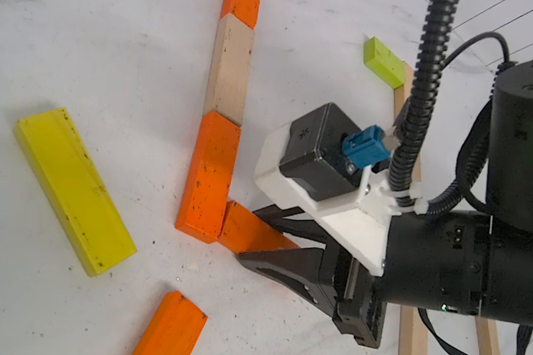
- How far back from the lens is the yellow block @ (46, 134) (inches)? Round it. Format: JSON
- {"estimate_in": 9}
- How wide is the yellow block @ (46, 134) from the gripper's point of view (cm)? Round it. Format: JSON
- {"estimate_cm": 3}
